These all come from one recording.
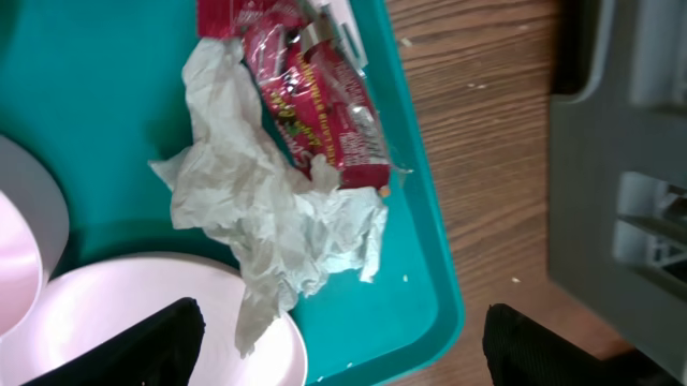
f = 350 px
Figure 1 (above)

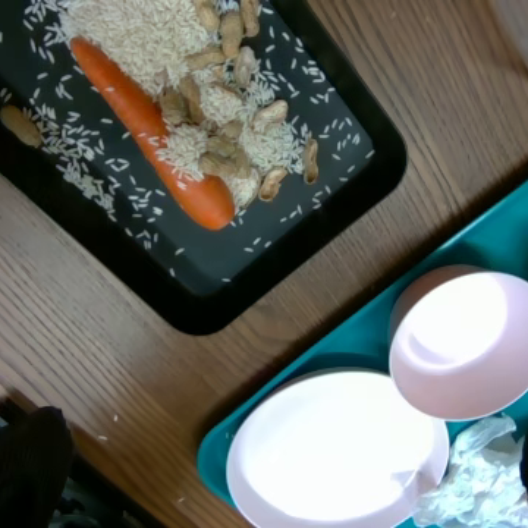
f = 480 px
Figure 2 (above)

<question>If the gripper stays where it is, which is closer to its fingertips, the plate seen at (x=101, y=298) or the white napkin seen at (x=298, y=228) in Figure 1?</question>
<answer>white napkin</answer>
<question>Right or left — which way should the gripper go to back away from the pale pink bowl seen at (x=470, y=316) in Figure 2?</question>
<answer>left</answer>
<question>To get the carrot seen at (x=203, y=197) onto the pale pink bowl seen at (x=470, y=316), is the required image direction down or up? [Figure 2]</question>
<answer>down</answer>
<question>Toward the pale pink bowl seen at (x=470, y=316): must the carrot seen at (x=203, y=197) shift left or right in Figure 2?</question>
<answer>right</answer>
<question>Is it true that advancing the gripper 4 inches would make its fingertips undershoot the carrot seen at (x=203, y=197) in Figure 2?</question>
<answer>yep</answer>
